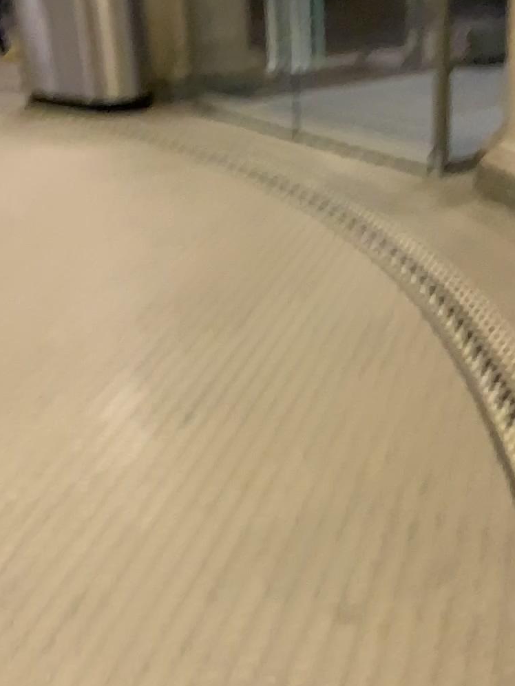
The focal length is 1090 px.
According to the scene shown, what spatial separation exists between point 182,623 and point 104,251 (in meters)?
2.66

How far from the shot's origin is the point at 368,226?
475 centimetres

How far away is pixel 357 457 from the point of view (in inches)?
110

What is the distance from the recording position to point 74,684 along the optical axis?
6.68ft

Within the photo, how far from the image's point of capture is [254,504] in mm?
2620

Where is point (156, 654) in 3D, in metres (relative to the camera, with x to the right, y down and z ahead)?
(-0.20, 0.61, 2.11)

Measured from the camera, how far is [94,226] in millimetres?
5005

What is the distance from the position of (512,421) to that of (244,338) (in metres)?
1.01

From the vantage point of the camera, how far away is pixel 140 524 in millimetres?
2562

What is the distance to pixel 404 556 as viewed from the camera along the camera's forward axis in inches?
93.7

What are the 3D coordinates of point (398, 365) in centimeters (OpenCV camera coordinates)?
(43, 7, 334)

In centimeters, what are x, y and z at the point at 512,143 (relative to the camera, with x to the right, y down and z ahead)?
(116, -91, 503)

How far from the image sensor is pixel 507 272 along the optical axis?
4116mm

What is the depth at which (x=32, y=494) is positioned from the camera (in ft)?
8.95
